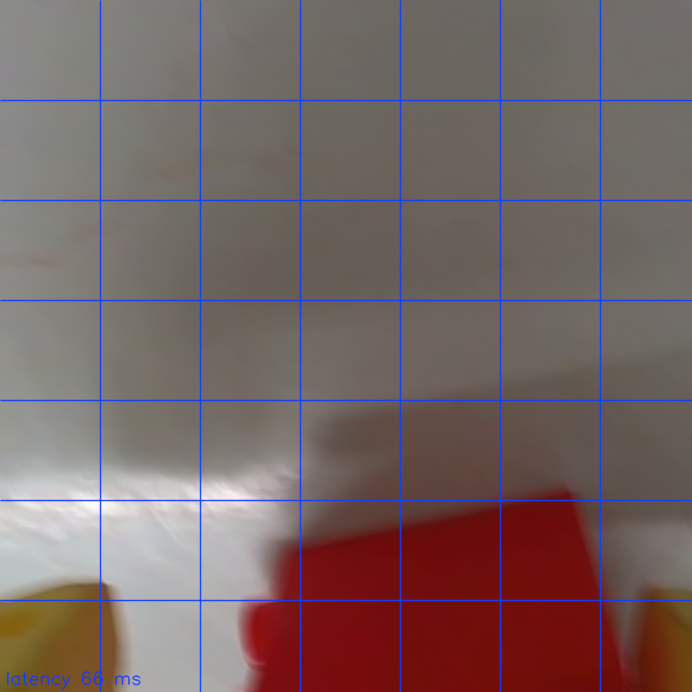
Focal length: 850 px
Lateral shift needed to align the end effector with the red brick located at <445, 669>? right: 0.7 centimetres
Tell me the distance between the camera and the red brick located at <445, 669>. 8.7 centimetres
